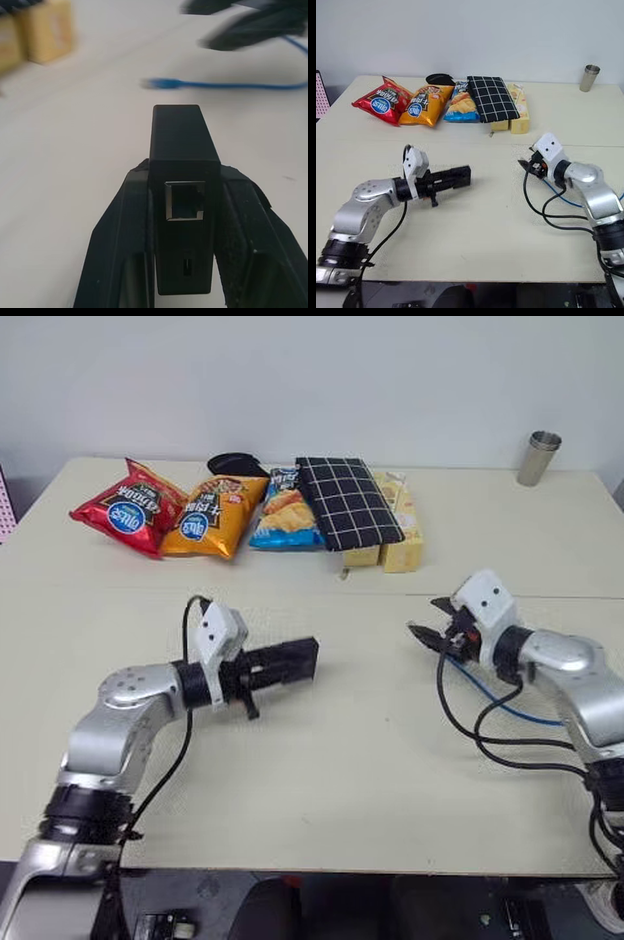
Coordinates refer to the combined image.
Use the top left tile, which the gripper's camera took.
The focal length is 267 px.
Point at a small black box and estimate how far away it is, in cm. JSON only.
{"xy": [184, 208], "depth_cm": 7.5}
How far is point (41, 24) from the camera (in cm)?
27.5
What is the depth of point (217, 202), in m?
0.07
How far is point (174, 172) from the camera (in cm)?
7.3
